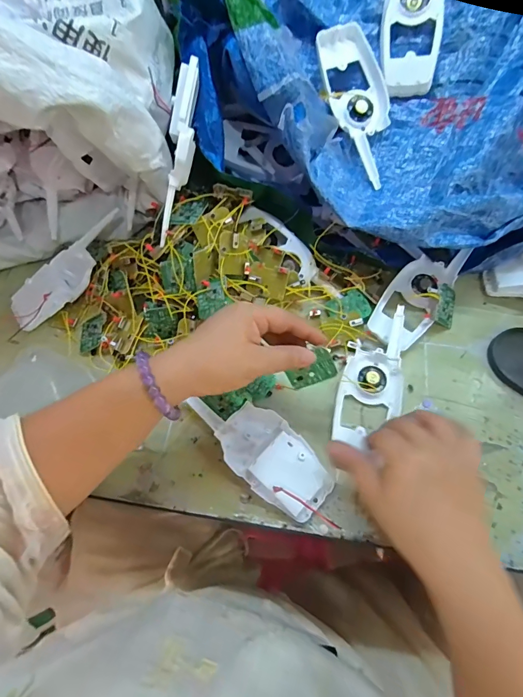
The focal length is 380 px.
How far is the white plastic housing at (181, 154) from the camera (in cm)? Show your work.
Edges: (180, 66), (164, 244)
Physical span: about 17.0 cm
Apparent span = sqrt((180 - 164)^2 + (244 - 66)^2) = 179 px
Depth = focal length * physical span / apparent span = 380 * 17.0 / 179 = 36.1 cm
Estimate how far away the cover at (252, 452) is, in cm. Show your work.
Edges: (188, 398), (308, 520)
Physical span: about 15.9 cm
Apparent span = sqrt((308 - 188)^2 + (520 - 398)^2) = 171 px
Depth = focal length * physical span / apparent span = 380 * 15.9 / 171 = 35.3 cm
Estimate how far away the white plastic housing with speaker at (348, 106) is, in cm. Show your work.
Edges: (328, 28), (381, 187)
Physical span: about 17.6 cm
Apparent span = sqrt((381 - 328)^2 + (187 - 28)^2) = 168 px
Depth = focal length * physical span / apparent span = 380 * 17.6 / 168 = 39.8 cm
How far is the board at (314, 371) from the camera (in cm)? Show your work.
Edges: (286, 377), (332, 358)
Physical span: about 4.3 cm
Apparent span = sqrt((332 - 286)^2 + (377 - 358)^2) = 50 px
Depth = focal length * physical span / apparent span = 380 * 4.3 / 50 = 32.7 cm
